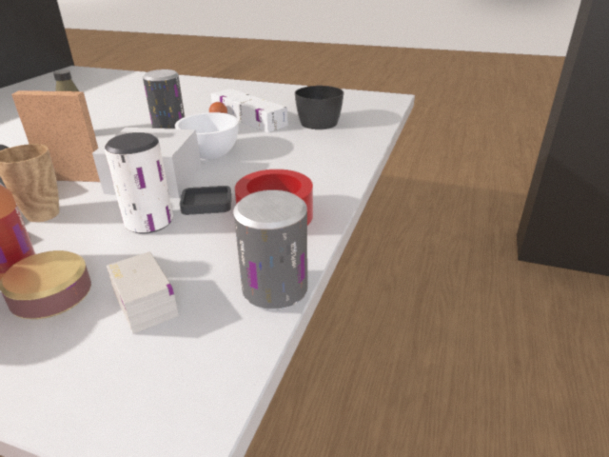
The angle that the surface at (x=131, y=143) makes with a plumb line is 90 degrees.
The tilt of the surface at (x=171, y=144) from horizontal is 0 degrees.
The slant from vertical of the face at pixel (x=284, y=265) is 0 degrees.
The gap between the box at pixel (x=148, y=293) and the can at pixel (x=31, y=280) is 0.03 m.
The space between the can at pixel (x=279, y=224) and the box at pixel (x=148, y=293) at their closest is 0.07 m.
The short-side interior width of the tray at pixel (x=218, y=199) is 0.05 m.
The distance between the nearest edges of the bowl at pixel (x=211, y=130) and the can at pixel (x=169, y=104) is 0.04 m.
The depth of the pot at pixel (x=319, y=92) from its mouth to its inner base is 0.06 m.
